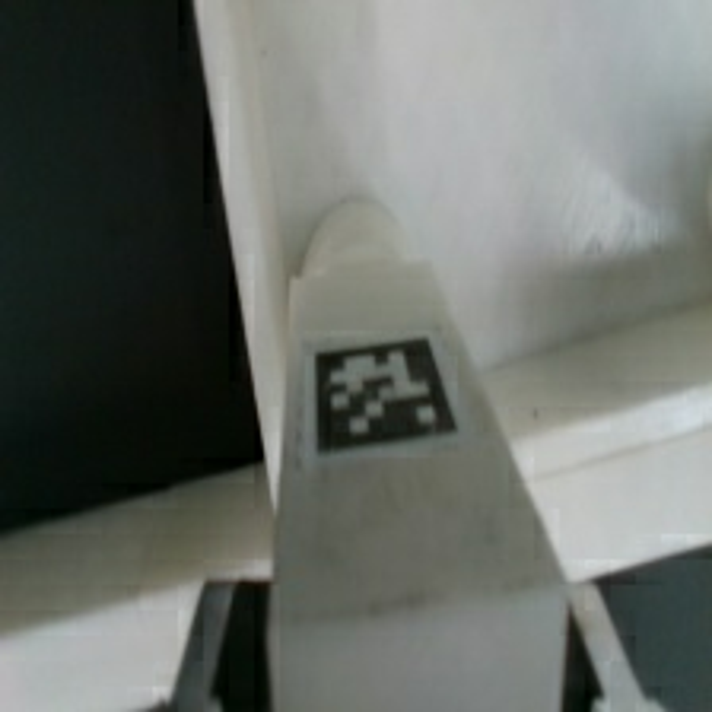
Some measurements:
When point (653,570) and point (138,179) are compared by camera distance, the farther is point (653,570).
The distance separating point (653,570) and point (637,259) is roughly 7 cm.
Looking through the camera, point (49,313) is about 14 cm away.
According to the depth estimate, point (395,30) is 13 cm from the camera.
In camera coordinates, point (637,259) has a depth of 15 cm.
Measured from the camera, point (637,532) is 13 cm away.
